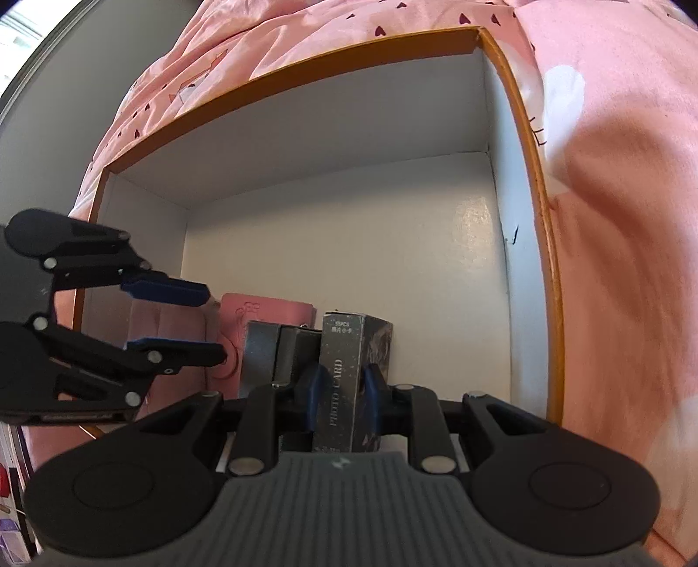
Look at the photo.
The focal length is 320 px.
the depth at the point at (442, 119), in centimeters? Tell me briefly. The point at (442, 119) has a depth from the camera of 17.8 cm.
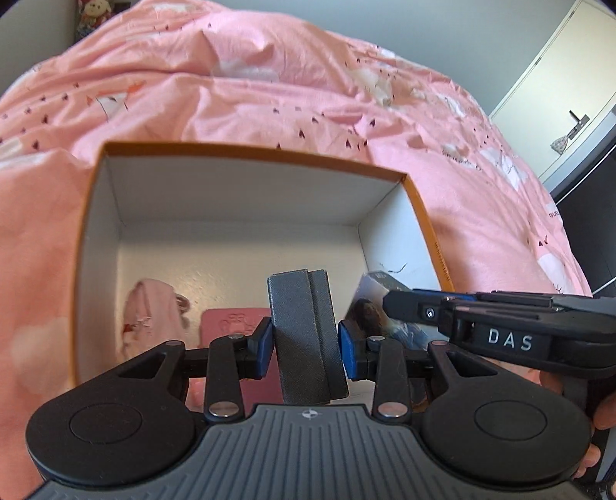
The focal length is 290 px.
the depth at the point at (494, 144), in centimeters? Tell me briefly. The point at (494, 144) has a depth from the camera of 85.3 cm.
